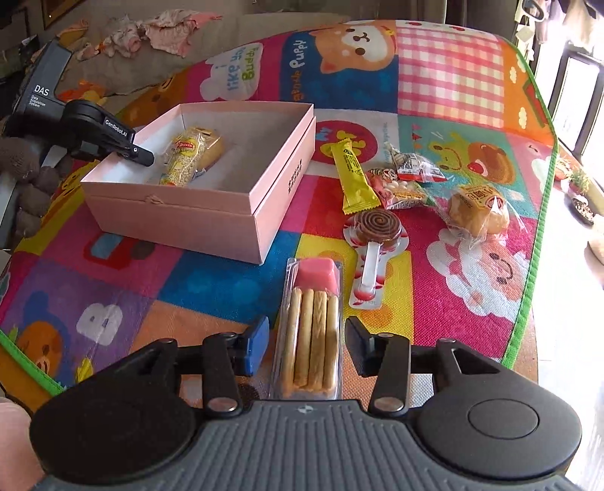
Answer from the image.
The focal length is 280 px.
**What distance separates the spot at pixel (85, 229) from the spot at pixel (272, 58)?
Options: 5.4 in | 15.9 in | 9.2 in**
15.9 in

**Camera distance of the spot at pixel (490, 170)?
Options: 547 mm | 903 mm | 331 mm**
331 mm

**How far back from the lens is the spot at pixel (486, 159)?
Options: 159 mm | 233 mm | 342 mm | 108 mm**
342 mm

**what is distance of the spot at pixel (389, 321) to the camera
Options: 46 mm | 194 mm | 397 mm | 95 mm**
194 mm

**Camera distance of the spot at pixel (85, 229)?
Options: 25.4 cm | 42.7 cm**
25.4 cm

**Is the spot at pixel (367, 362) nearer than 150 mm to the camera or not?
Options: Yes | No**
Yes

